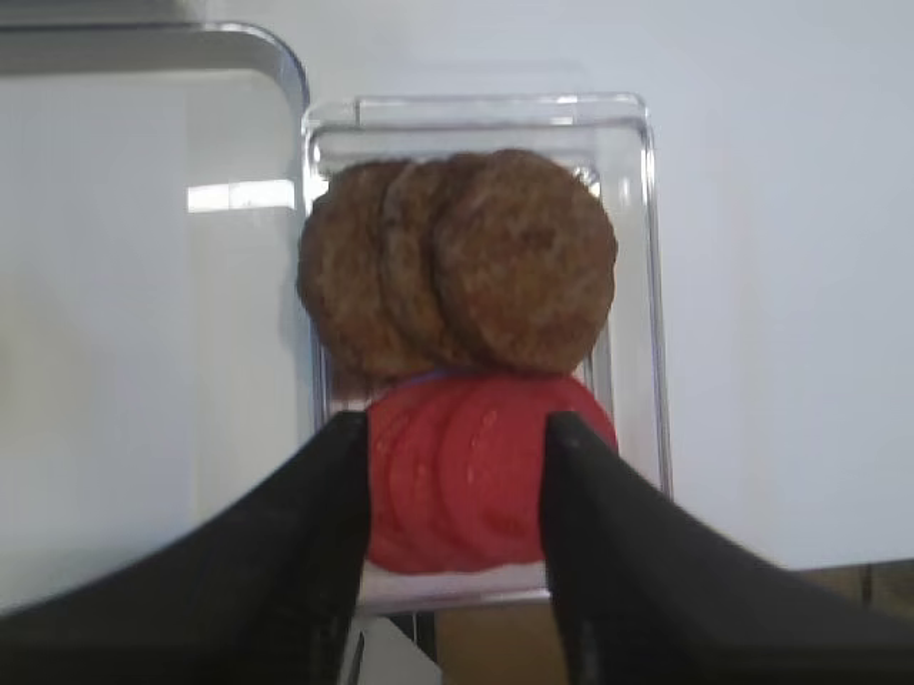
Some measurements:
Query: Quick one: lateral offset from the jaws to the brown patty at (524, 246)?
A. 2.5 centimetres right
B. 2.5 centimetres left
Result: A.
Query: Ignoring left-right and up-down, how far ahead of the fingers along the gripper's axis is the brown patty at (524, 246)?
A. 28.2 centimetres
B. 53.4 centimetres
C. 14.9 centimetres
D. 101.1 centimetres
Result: C.
